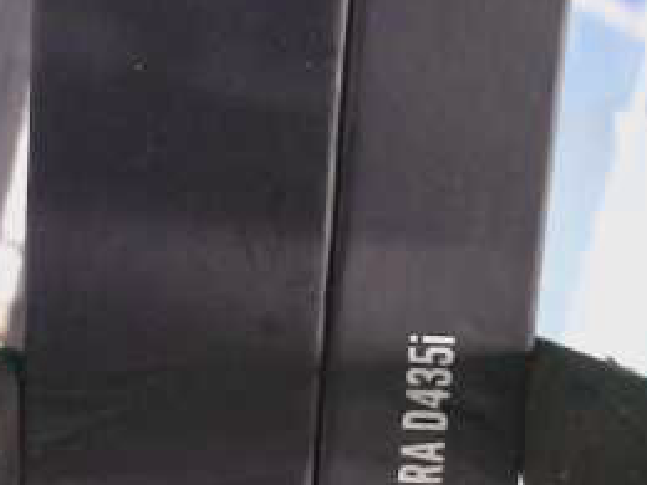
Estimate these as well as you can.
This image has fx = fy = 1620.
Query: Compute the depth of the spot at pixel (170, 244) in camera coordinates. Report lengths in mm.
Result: 141 millimetres
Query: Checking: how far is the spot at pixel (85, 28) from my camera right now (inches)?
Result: 5.5 inches
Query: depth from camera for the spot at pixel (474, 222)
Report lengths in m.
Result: 0.143 metres
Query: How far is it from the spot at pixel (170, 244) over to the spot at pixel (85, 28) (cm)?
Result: 2.0 centimetres
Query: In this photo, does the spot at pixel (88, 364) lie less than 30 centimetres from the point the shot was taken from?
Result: yes
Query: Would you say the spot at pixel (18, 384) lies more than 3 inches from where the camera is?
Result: yes
